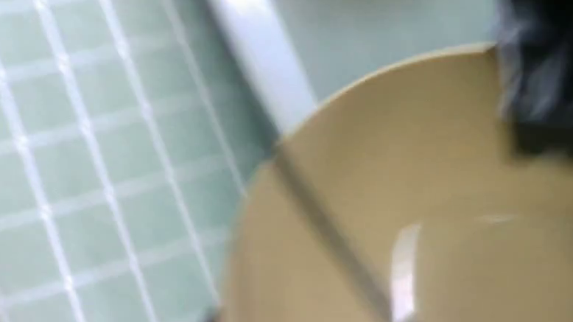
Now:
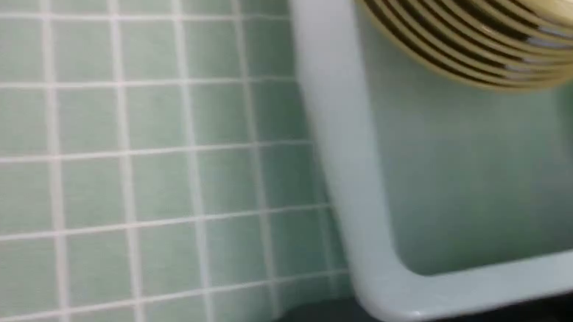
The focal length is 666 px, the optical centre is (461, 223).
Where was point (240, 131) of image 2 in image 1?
[195, 90]
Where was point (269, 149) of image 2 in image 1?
[226, 102]
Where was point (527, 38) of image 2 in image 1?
out of view
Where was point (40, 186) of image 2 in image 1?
[19, 174]
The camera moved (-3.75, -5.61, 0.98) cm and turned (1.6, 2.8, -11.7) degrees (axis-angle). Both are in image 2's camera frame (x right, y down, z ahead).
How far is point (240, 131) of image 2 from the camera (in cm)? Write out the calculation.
In image 1: (195, 90)
Lens distortion: small
Corrected for the turn = (195, 90) rotated by (-1.6, -2.8, 11.7) degrees = (190, 52)
Parallax in y = 52 - 131 = -79 px
Pixels from centre = 52 - 223 = -171 px
Depth = (focal length * move down - pixels from centre * move ahead) / parallax = (666 * (-5.61) - (-171) * 0.98) / (-79) = (-3736.26 - (-167.58)) / (-79) = -3568.68 / (-79) = 45.2 cm
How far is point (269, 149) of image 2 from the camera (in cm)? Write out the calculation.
In image 1: (226, 102)
Lens distortion: small
Corrected for the turn = (226, 102) rotated by (-1.6, -2.8, 11.7) degrees = (219, 70)
Parallax in y = 70 - 149 = -79 px
Pixels from centre = 70 - 223 = -153 px
Depth = (focal length * move down - pixels from centre * move ahead) / parallax = (666 * (-5.61) - (-153) * 0.98) / (-79) = (-3736.26 - (-149.94)) / (-79) = -3586.32 / (-79) = 45.4 cm
